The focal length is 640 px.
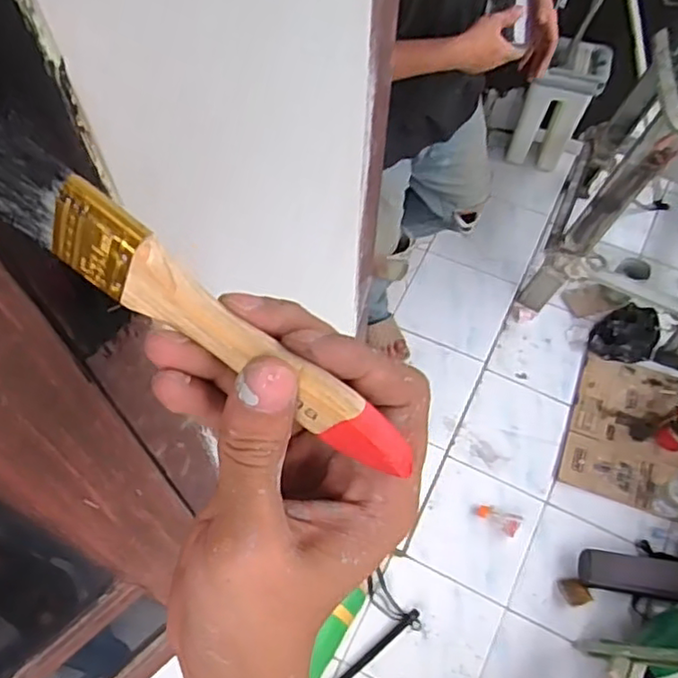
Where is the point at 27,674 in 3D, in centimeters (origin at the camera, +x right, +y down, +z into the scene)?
(-22.9, 24.7, 43.1)

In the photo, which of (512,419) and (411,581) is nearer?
(411,581)

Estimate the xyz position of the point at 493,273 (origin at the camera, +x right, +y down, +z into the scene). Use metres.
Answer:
(0.463, -0.190, 1.994)

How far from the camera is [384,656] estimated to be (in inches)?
56.78

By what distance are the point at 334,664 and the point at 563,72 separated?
1.729 m

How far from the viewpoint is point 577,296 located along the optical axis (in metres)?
2.032

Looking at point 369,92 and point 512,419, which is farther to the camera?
point 512,419

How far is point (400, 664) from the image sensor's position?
4.713 feet

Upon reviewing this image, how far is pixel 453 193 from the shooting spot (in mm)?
1446

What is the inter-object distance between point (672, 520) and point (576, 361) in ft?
1.628

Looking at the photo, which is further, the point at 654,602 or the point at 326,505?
the point at 654,602

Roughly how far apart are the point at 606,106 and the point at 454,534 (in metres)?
1.270

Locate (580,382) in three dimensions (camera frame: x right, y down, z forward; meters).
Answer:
(0.667, 0.127, 1.826)

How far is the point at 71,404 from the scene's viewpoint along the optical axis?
274 mm

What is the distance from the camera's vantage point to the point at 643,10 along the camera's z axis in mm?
1737

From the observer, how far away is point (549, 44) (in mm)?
1127

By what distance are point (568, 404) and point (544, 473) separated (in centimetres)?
22.2

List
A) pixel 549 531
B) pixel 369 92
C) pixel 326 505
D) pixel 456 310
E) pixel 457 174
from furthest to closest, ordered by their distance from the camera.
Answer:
pixel 456 310
pixel 549 531
pixel 457 174
pixel 369 92
pixel 326 505

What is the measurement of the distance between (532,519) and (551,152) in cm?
117.5

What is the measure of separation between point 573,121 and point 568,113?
1.12 inches

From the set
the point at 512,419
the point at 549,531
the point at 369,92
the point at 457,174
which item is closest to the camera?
the point at 369,92

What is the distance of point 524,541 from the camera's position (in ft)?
5.225

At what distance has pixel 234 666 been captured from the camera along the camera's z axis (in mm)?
184
